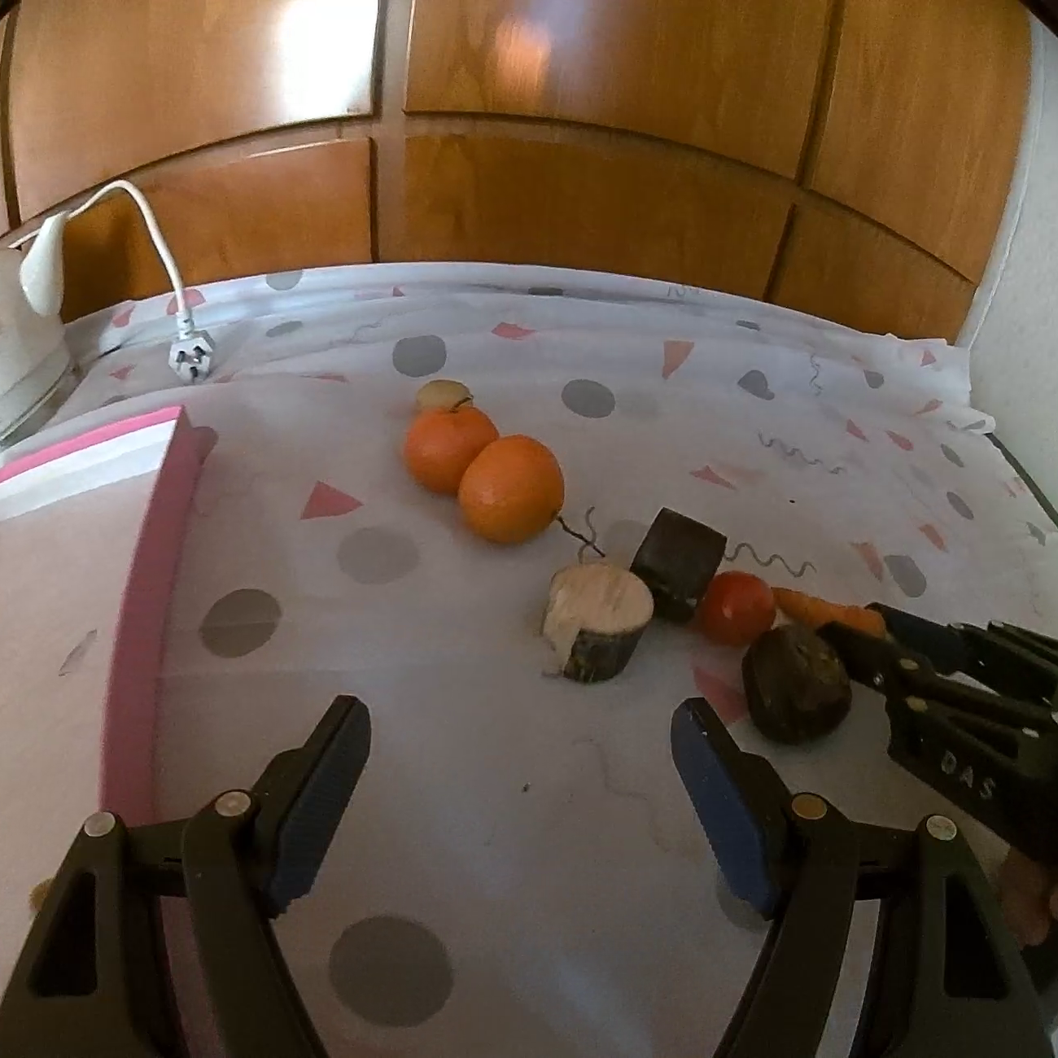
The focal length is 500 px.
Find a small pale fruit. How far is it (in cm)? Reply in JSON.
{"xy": [443, 391], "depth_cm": 22.8}
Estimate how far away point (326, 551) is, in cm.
17.7
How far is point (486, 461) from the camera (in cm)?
17.6
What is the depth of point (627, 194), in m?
0.34
